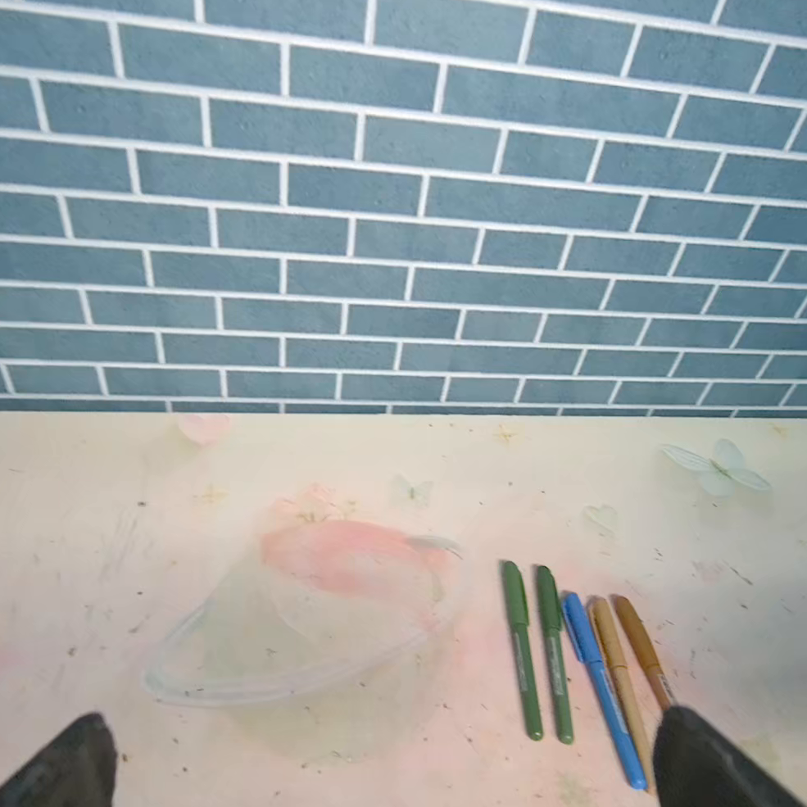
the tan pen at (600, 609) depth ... 46.5 centimeters
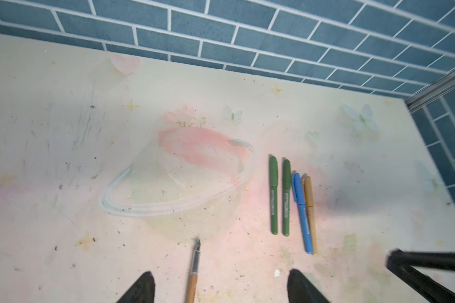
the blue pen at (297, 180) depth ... 36.1 centimeters
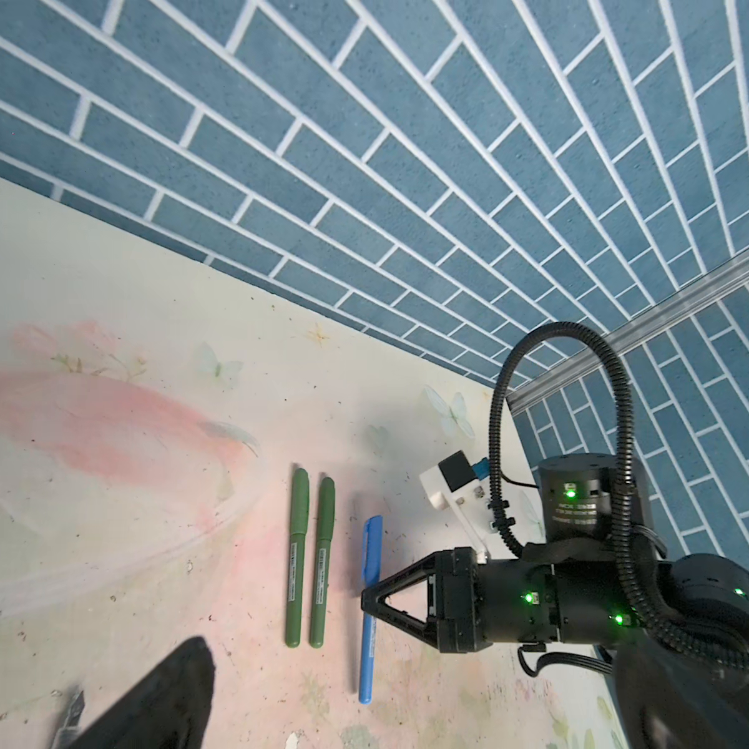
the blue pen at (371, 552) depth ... 39.7 centimeters
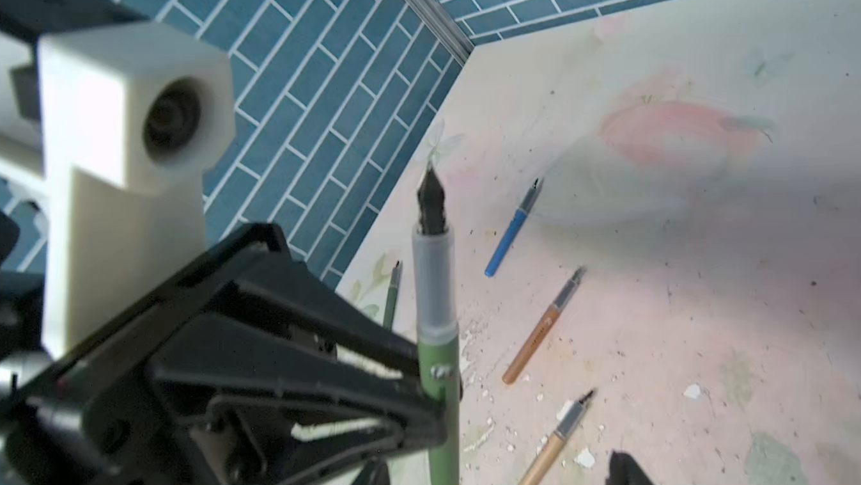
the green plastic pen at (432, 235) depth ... 10.0 centimeters
